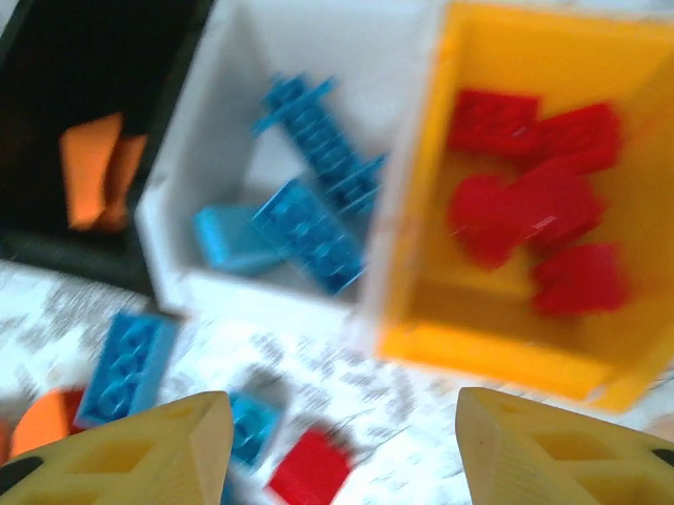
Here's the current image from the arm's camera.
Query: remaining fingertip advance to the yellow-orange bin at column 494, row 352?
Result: Approx. 8.4 cm.
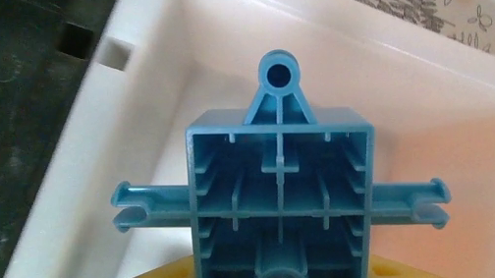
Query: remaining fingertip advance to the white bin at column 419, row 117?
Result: Approx. 5.7 cm.
